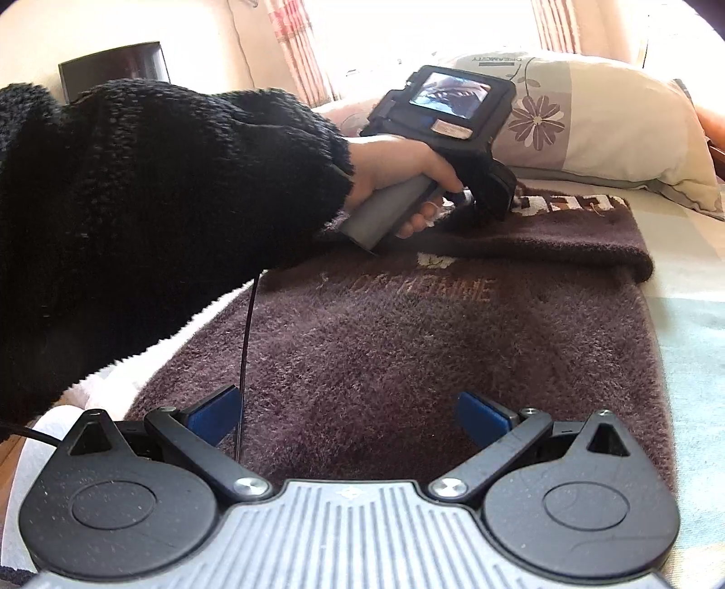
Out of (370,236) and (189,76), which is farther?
(189,76)

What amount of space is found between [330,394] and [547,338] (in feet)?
0.57

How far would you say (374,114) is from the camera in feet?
0.88

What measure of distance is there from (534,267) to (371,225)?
0.586ft

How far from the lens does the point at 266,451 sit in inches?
8.56

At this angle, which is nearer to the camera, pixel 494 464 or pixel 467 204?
pixel 494 464

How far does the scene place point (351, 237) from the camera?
24.7 centimetres

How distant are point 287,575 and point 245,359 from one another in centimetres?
28.4

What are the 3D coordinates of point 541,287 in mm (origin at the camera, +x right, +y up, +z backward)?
(177, 21, -275)

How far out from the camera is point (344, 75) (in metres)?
2.33

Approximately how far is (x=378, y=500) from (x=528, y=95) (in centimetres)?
68.5

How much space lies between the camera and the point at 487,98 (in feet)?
0.71

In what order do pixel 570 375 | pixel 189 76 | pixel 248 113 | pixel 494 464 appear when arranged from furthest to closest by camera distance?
pixel 189 76 → pixel 570 375 → pixel 248 113 → pixel 494 464

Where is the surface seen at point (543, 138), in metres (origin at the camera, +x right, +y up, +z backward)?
(0.349, 0.310, -0.478)

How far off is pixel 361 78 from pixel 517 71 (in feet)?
7.59

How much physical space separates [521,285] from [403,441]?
0.19 m

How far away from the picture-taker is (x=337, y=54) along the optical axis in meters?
2.24

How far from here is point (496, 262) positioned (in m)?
0.33

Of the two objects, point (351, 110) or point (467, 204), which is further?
point (351, 110)

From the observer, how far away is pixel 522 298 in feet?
0.90

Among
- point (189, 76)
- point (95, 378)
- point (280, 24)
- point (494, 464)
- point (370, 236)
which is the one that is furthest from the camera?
point (280, 24)

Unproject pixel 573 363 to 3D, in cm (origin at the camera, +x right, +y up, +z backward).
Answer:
(16.2, -3.8, -20.2)

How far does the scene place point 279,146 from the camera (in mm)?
165
